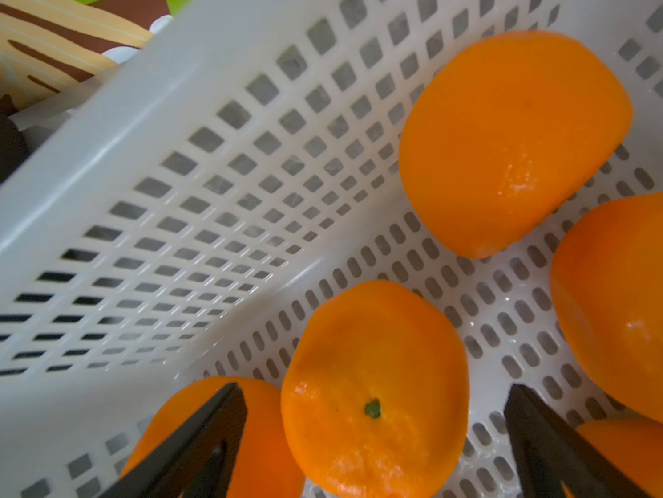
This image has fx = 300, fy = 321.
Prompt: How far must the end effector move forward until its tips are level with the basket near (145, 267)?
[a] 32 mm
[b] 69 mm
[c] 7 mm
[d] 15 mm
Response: a

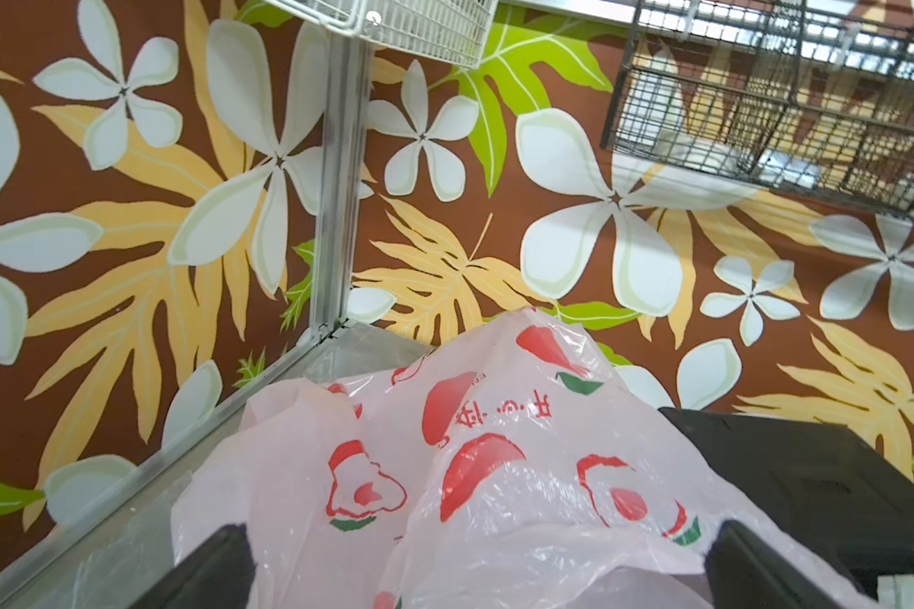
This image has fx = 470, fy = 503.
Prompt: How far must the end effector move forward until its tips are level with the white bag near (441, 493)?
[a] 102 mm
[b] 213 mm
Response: a

